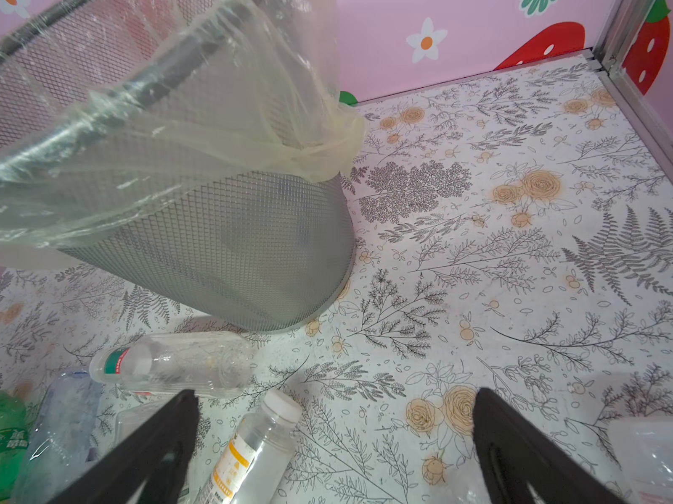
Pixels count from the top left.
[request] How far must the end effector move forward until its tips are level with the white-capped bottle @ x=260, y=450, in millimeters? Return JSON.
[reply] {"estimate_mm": 86}
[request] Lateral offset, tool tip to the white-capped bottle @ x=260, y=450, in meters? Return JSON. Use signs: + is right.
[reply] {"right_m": -0.068}
